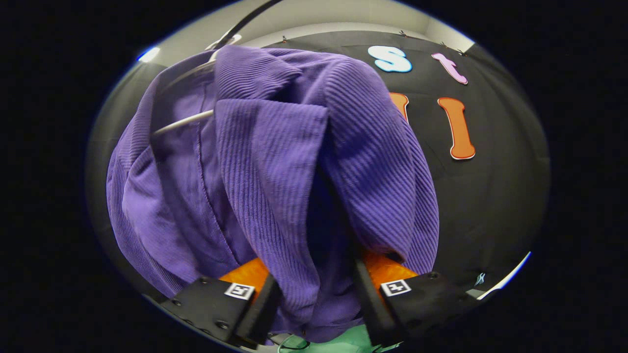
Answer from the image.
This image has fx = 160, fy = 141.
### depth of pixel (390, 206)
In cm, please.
Approximately 9 centimeters.

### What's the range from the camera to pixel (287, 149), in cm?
Approximately 8 centimeters.

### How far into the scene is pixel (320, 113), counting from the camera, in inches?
Approximately 3 inches.

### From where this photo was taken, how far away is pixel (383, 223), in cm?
Approximately 9 centimeters.

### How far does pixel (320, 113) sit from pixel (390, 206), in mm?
Approximately 73 millimeters.

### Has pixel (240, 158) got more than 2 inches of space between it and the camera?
Yep.

